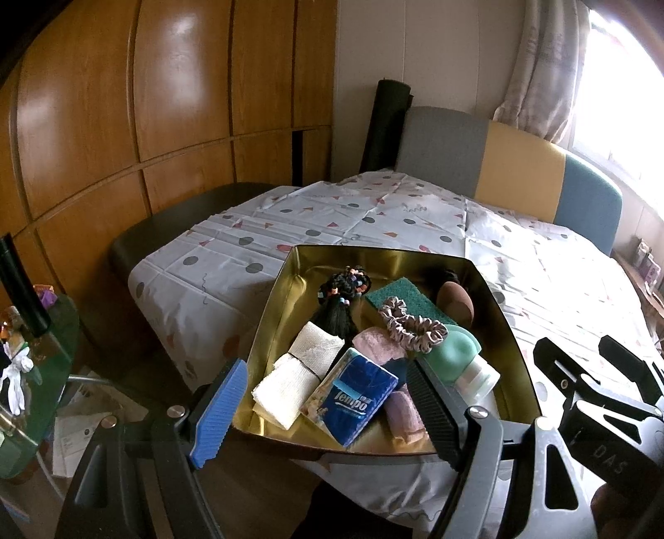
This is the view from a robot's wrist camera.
Looking at this photo, is the blue Tempo tissue pack near column 353, row 398 or the green sponge near column 417, row 302 farther from where the picture was taken? the green sponge
Please verify whether the lens is less than 160 cm from the point at column 505, row 141. Yes or no? yes
which is nearer, the gold tin near column 506, row 333 or the point at column 342, row 71 the gold tin near column 506, row 333
Calculate the distance from the green sponge near column 417, row 302 to the green squeeze bottle near column 452, row 352. Roughly is fine. 9 cm
What's the distance to the brown egg-shaped sponge near column 455, row 302 from the camera position? Roughly is fine. 28 cm
What depth would a depth sensor at the camera report for the scrunchie near column 411, row 323? Roughly is fine. 25 cm
